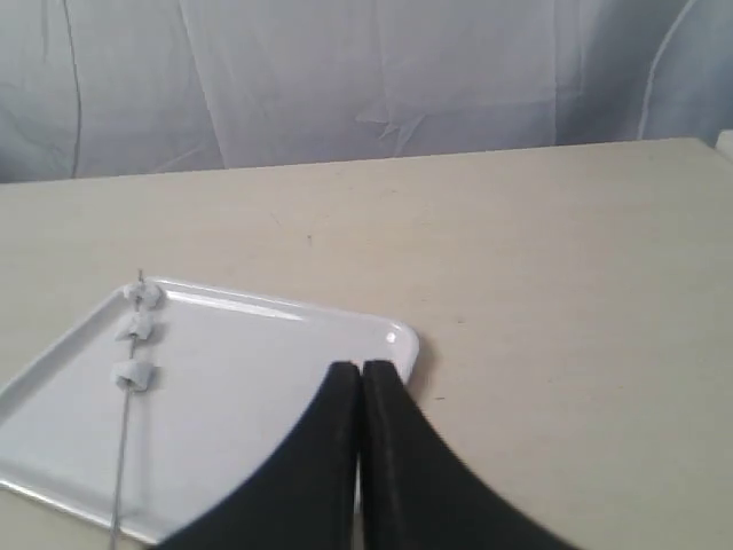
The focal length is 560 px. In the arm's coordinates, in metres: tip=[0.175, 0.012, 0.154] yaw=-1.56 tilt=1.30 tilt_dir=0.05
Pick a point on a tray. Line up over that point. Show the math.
Tray: pixel (243, 360)
Spot straight below the gripper: below the picture
Gap right in the picture: about -0.101 m
Gap up in the picture: about 0.196 m
Picture right, in the arm's axes = (cos(yaw), sin(yaw)) = (cos(-1.56), sin(-1.56)) = (0.011, -1.000)
Picture up, in the arm's axes = (-sin(yaw), cos(yaw)) = (1.000, 0.011)
Move = gap right * picture right + gap up * picture up = -0.101 * (0.011, -1.000) + 0.196 * (1.000, 0.011) = (0.195, 0.103) m
Goal = tip + move = (0.175, 0.012) + (0.195, 0.103) = (0.370, 0.115) m
Length of the move = sqrt(0.195^2 + 0.103^2) = 0.221 m
Already lined up (within 0.02 m)? 0.221 >= 0.02, so no
